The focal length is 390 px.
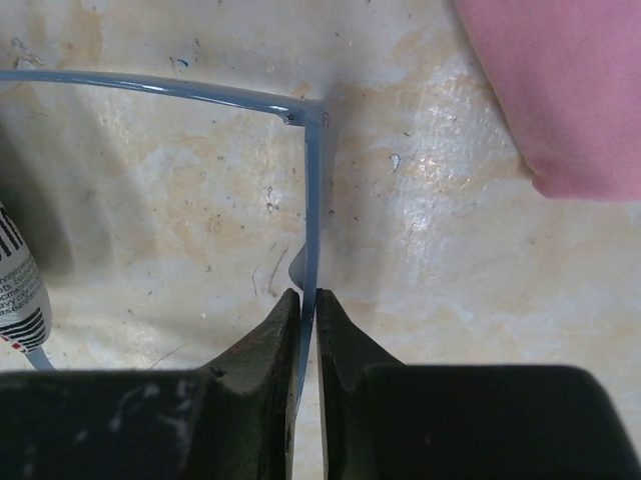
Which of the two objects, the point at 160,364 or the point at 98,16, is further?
the point at 160,364

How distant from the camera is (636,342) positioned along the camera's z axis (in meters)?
0.177

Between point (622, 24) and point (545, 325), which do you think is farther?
point (545, 325)

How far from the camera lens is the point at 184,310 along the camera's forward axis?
18.8 cm

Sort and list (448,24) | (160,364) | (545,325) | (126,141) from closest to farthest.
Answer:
(448,24)
(126,141)
(545,325)
(160,364)

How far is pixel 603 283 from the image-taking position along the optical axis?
0.164 meters

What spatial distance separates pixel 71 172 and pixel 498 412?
0.177 m

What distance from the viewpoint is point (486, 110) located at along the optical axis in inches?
5.35

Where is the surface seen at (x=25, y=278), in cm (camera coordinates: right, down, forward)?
(-11.6, 1.4, 15.2)

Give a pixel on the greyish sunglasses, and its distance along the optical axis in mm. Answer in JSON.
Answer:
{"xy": [312, 200], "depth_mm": 152}

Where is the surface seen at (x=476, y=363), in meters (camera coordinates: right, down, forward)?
(0.076, 0.059, 0.190)

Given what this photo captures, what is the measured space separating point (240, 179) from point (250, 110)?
0.089 ft

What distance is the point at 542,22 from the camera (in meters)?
0.101

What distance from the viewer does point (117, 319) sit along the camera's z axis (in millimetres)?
193

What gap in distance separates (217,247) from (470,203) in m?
0.106

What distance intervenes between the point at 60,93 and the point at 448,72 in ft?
0.459

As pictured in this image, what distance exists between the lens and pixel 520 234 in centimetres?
15.7

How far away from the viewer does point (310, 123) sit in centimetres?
13.7
